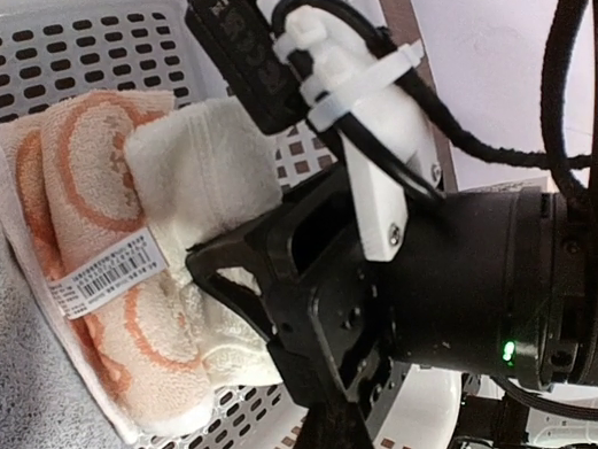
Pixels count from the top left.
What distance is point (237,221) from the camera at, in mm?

142 mm

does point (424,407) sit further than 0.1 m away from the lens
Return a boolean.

true

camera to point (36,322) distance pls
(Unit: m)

0.101 m

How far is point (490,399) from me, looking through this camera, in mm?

465 mm

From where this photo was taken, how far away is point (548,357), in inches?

2.9 in

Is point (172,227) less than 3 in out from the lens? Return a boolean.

false

